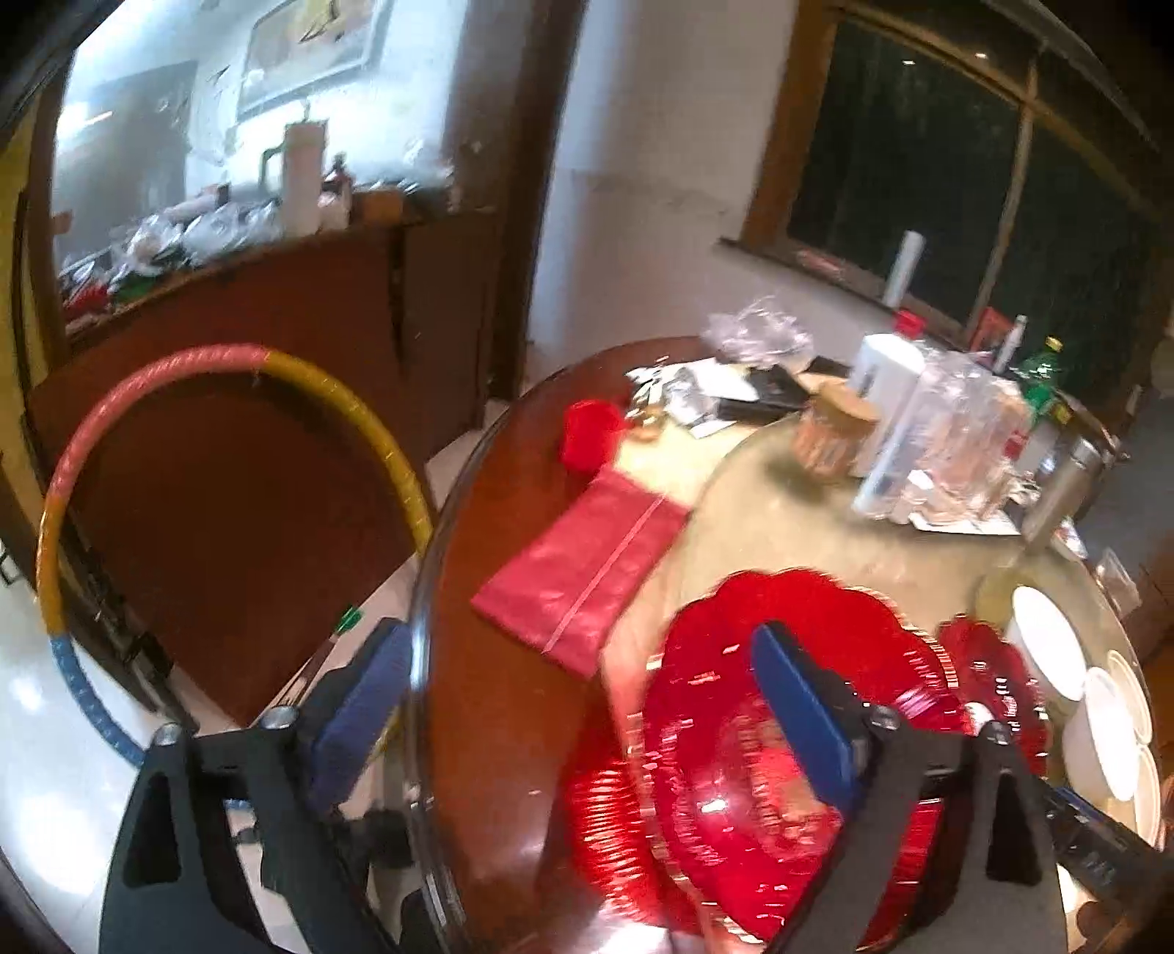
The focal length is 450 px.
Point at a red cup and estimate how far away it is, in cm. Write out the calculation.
Position in the image: (588, 430)
Edge pixels: (562, 434), (620, 441)
Size in pixels = sqrt((620 - 562)^2 + (441 - 434)^2) = 58 px
True size ≈ 4.9 cm
Distance = focal length * true size / size in pixels = 450 * 4.9 / 58 = 38.0 cm
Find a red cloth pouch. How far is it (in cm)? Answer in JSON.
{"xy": [588, 566], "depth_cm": 29.0}
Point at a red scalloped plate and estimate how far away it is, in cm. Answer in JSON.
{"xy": [734, 661], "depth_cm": 18.9}
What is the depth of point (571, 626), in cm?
25.8
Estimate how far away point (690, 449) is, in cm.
44.5
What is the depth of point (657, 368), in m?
0.547
